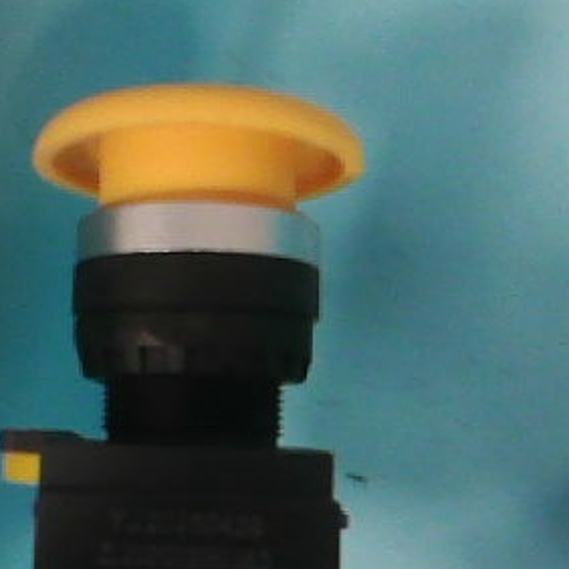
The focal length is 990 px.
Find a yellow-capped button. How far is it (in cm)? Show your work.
Location: (144, 144)
Endpoints: (37, 140), (362, 150)
Size in pixels = √((362 − 37)² + (150 − 140)²) = 325 px
Real size ≈ 3.7 cm
Distance from the camera = focal length × real size ÷ size in pixels = 990 × 3.7 ÷ 325 = 11.3 cm
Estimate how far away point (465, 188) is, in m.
0.19
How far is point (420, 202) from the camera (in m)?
0.19
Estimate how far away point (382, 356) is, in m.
0.19
